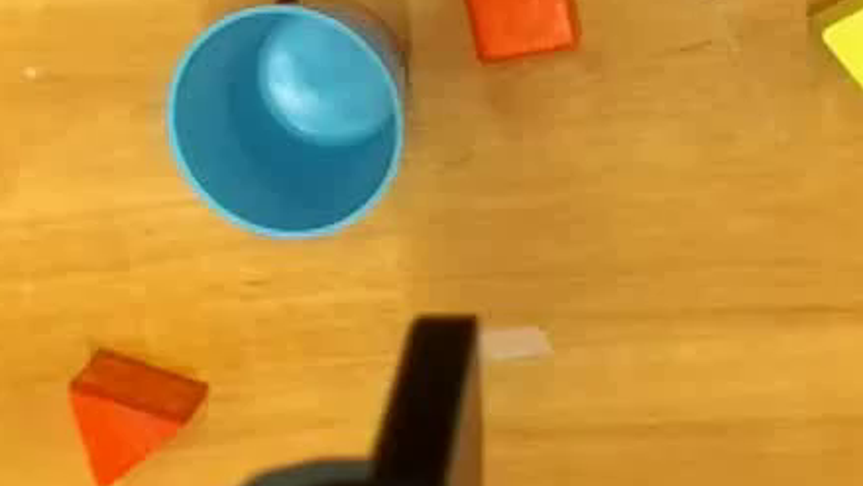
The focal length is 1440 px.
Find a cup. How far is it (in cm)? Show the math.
Position in the image: (287, 121)
Edges: (285, 2), (285, 237)
Span in pixels = 237 − 2 = 235 px
Real span ≈ 8.7 cm
Distance = focal length × real span / span in pixels = 1440 × 8.7 / 235 = 53.3 cm
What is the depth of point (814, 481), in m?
0.590
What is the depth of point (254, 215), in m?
0.504
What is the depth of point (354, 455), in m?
0.588
